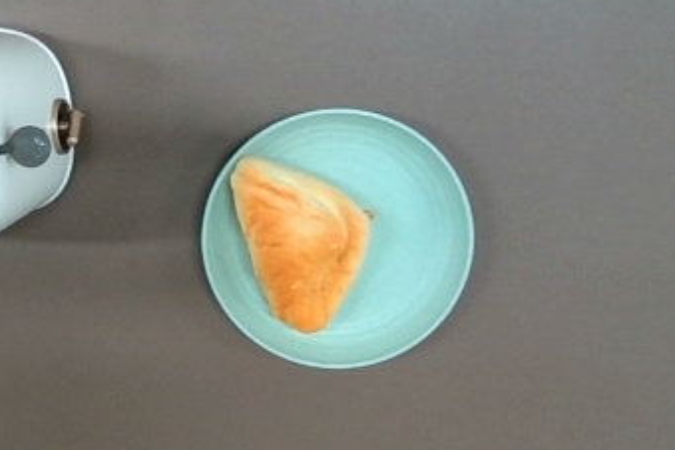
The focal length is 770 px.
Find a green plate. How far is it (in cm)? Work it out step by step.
Position in the image: (423, 168)
Edges: (202, 238), (472, 238)
Span in the image = 472 - 202 = 270 px
Real span: about 20.0 cm
Depth = focal length * real span / span in the image = 770 * 20.0 / 270 = 57.0 cm
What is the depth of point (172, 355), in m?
0.621
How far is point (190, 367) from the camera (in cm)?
62.3
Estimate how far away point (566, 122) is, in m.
0.554
